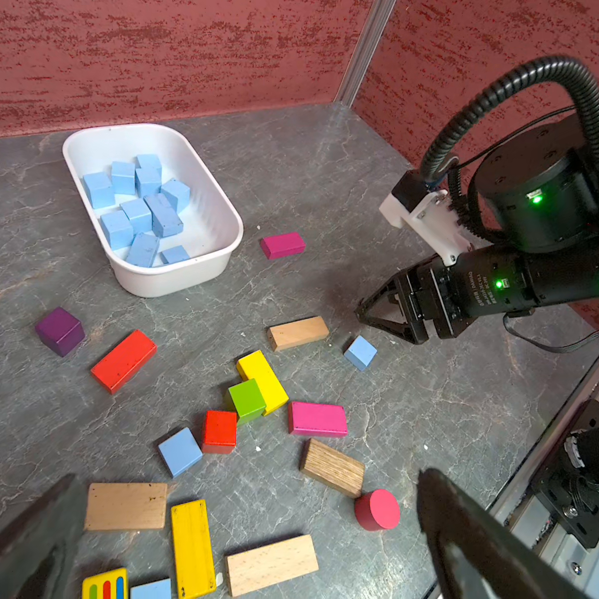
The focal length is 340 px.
From the wrist camera's view, if the gripper slides left, is it moving toward or away from the light-blue wooden cube at (97,183)? toward
If a tag for the gripper must sit beside it facing away from the light-blue wooden cube at (97,183), should it go on the gripper's right or left side? right
